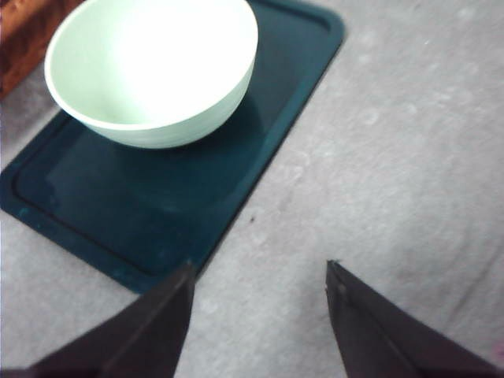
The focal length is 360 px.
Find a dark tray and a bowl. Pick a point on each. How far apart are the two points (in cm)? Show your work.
Dark tray: at (137, 212), depth ≈ 23.6 cm
Bowl: at (153, 72), depth ≈ 27.6 cm
Offset in the image plane ≈ 10.5 cm
Depth offset = 27.6 − 23.6 = 4.0 cm
Straight-line distance = √(offset in the image plane² + depth offset²) = √(10.5² + 4.0²) = 11.2 cm
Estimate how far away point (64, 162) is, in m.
0.257
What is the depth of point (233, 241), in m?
0.228
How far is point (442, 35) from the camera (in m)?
0.293
